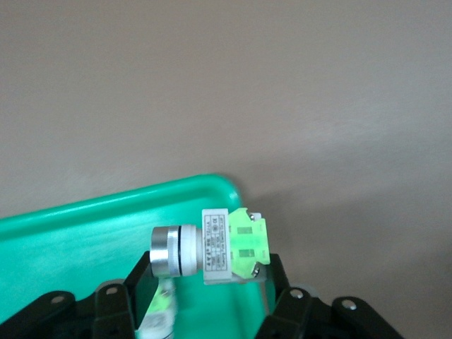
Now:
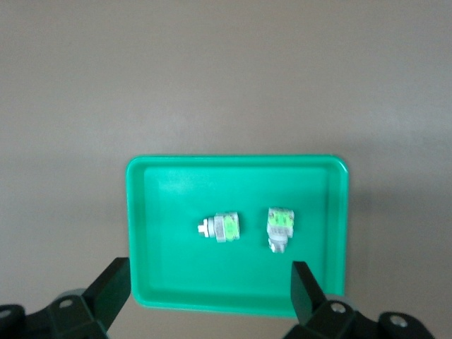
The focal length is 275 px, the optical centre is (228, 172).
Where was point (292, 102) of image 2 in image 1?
[137, 107]
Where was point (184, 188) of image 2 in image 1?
out of view
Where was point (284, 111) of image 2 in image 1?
[128, 122]
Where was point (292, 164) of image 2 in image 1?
[150, 202]
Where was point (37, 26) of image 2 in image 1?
out of view
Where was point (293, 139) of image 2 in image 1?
[150, 163]
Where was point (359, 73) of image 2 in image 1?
[225, 49]
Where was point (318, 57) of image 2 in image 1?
[161, 38]
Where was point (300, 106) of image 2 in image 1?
[150, 111]
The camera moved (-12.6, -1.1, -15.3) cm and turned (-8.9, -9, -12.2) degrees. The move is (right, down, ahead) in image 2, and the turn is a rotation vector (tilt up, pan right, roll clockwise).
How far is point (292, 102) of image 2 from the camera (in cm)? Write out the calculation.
Match in image 1: (137, 107)
Lens distortion: small
With the camera's turn undone = (137, 107) rotated by (8.9, 9, 12.2) degrees = (200, 49)
Parallax in x = 200 - 292 = -92 px
Pixels from centre = 200 - 228 = -28 px
Depth = (focal length · move right - pixels from centre · move ahead) / parallax = (275 · (-12.6) - (-28) · (-15.3)) / (-92) = (-3465 - 428.4) / (-92) = -3893.4 / (-92) = 42.3 cm
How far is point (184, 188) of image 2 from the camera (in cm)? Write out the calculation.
Match in image 1: out of view, so can't triangulate
Estimated depth ≈ 44.8 cm
